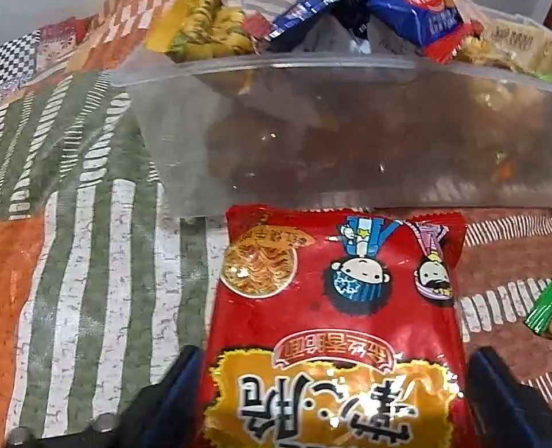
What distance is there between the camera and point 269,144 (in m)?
0.124

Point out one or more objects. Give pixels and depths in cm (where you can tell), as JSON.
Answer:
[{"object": "clear plastic bin", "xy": [397, 154]}, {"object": "red snack bag", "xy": [340, 377], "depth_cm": 8.1}]

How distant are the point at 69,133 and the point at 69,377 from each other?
14.4cm

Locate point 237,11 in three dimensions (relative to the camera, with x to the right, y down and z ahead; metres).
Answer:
(-0.020, -0.088, 0.128)

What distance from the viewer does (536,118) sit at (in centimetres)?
10.7

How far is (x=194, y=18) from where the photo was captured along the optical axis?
0.346 feet

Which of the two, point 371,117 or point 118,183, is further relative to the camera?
point 118,183

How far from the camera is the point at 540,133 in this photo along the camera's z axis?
0.370 ft

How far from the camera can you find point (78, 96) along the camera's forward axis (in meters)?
0.209

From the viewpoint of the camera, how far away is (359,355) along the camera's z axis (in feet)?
0.275

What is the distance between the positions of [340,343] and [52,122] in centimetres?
22.8

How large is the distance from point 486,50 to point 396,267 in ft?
0.438

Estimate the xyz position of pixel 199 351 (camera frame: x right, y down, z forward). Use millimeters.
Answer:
(-23, 36, 96)

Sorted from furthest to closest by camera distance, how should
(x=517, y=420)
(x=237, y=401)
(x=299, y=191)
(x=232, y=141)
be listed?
(x=299, y=191) > (x=232, y=141) > (x=237, y=401) > (x=517, y=420)

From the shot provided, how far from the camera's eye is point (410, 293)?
0.093 m

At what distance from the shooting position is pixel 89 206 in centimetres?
16.1

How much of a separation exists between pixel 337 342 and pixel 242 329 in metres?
0.026

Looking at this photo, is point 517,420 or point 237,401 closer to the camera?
point 517,420
